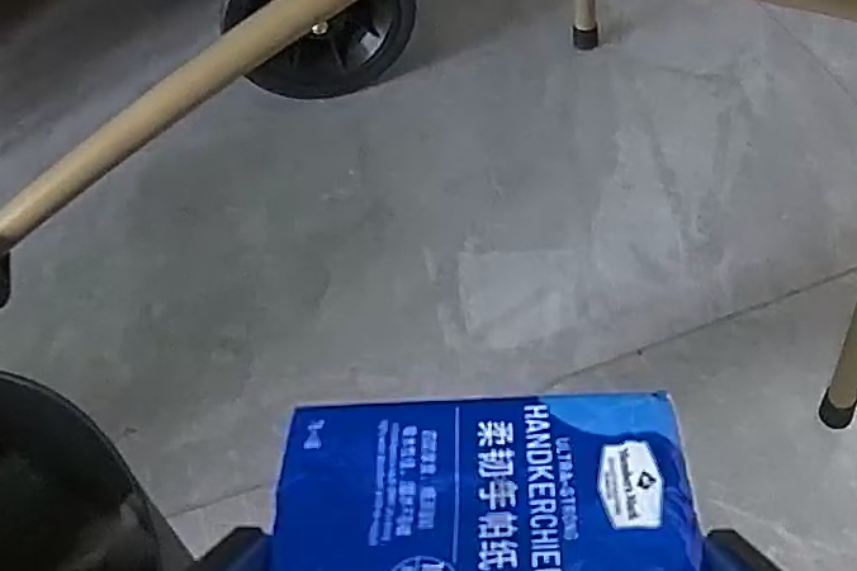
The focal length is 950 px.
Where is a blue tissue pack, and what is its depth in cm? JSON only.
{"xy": [445, 539], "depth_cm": 13.6}
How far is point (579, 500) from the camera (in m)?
0.141
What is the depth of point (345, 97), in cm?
80.8
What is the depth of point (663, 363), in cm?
61.8
